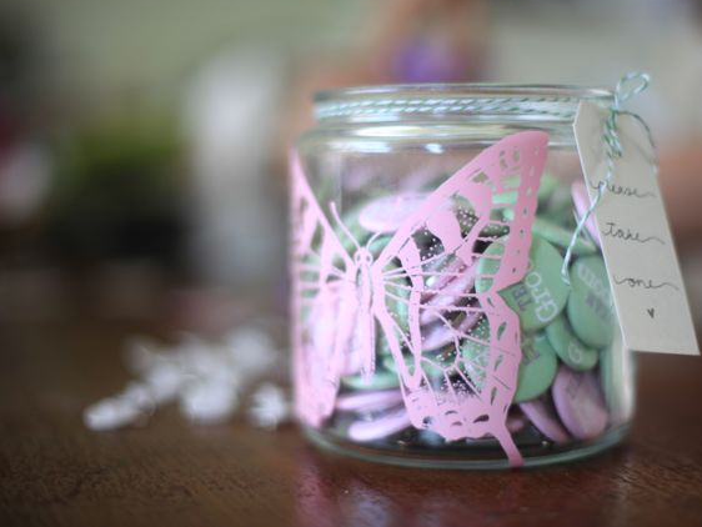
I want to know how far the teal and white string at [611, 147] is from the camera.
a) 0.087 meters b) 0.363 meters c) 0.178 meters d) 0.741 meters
b
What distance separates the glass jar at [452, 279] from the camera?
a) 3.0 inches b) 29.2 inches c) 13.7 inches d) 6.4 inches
c
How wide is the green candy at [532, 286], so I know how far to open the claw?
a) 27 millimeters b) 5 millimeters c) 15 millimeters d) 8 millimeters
a
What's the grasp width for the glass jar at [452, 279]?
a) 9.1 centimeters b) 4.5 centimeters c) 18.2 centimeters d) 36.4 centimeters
a
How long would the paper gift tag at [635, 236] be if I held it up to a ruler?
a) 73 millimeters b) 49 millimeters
a
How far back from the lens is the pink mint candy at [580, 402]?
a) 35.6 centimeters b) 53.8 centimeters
a
